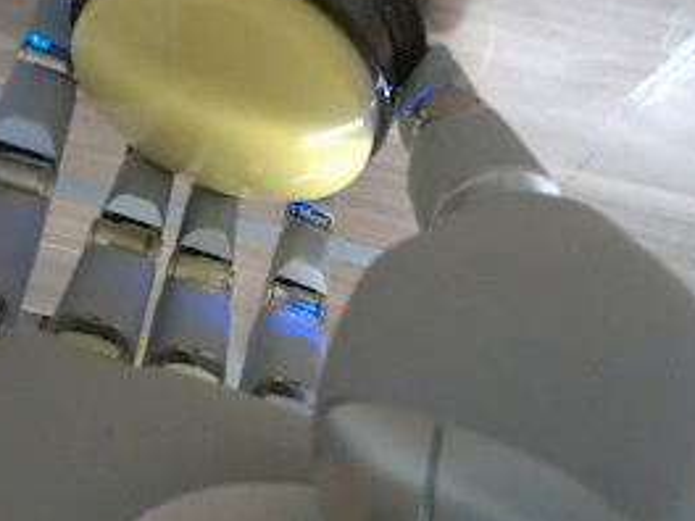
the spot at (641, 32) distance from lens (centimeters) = 13.7
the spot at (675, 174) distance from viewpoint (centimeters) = 18.0
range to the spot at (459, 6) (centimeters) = 13.8
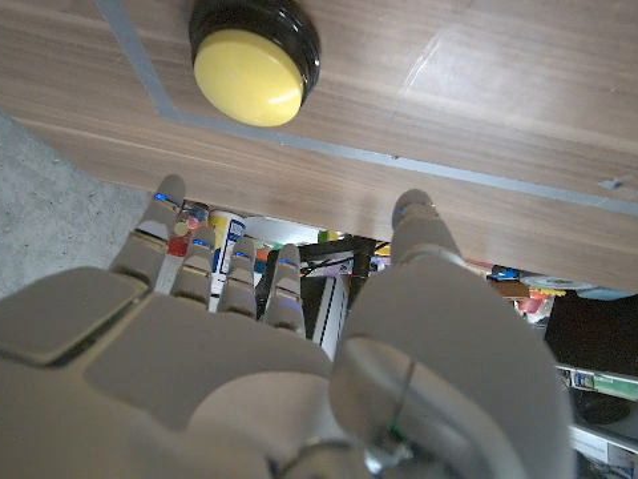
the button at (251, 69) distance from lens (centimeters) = 17.4
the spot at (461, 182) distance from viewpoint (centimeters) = 32.6
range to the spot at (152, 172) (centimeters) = 42.9
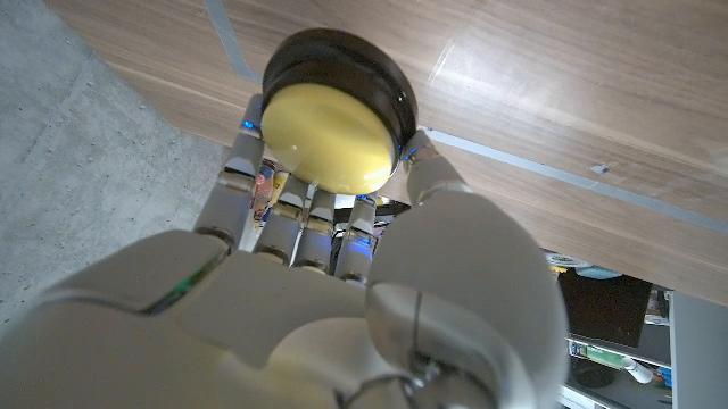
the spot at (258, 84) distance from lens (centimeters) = 30.9
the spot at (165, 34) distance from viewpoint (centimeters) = 27.6
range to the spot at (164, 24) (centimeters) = 26.2
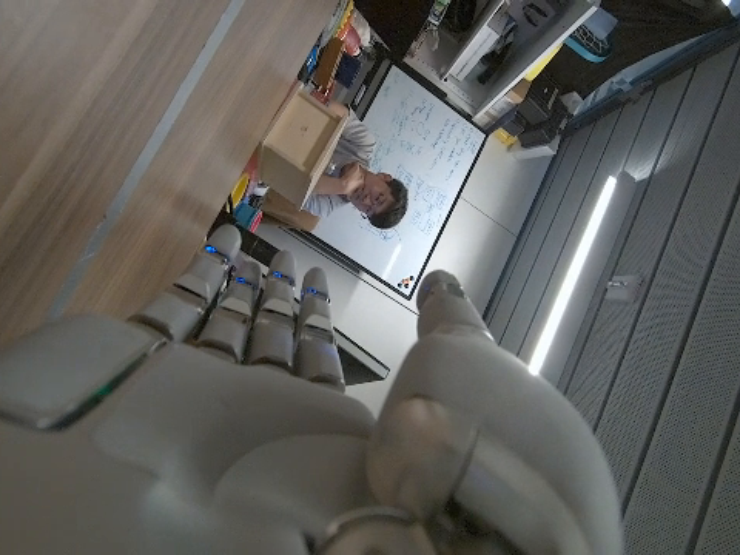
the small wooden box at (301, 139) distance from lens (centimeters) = 61.0
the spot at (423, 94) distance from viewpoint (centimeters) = 217.8
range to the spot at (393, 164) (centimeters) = 211.7
